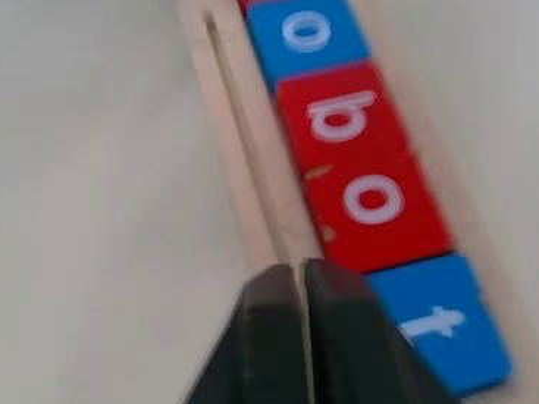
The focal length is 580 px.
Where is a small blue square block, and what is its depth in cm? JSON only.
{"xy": [304, 31], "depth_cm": 15.8}
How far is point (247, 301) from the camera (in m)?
0.08
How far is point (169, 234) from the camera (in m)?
0.15
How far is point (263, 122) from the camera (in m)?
0.15
